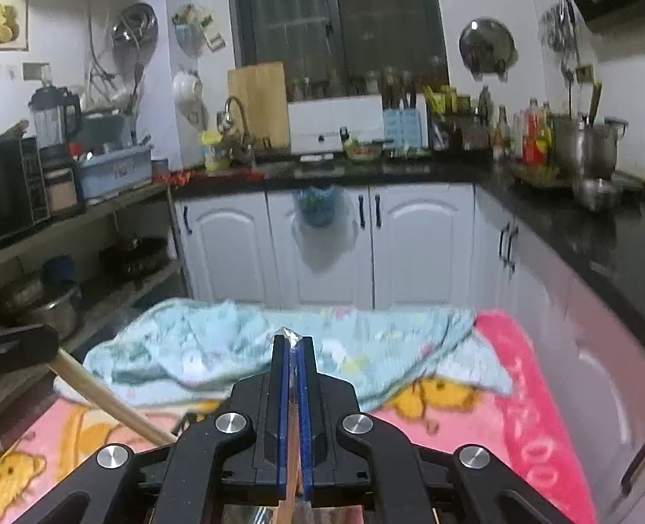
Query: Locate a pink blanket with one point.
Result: [510, 405]
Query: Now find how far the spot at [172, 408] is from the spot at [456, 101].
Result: 1.74 metres
